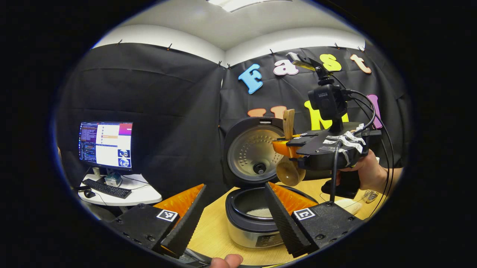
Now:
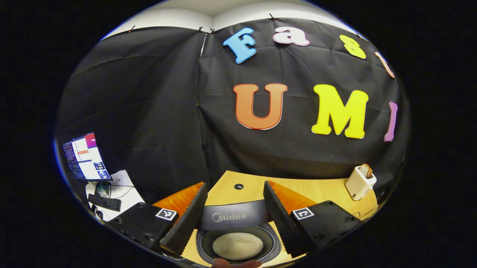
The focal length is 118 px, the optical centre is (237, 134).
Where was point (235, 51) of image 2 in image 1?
[247, 84]
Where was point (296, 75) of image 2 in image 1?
[291, 98]
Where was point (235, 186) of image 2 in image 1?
hidden
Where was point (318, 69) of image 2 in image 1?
[306, 90]
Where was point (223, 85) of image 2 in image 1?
[239, 111]
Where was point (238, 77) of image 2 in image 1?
[250, 104]
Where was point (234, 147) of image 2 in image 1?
hidden
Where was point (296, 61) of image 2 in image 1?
[290, 88]
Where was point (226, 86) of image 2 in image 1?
[241, 111]
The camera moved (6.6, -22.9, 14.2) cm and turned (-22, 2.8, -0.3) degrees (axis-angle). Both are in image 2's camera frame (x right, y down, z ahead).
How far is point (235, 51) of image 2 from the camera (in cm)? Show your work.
In image 1: (247, 84)
Lens distortion: too large to triangulate
Depth ≈ 56.5 cm
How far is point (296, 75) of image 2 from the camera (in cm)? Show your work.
In image 1: (291, 98)
Lens distortion: too large to triangulate
Depth ≈ 47.0 cm
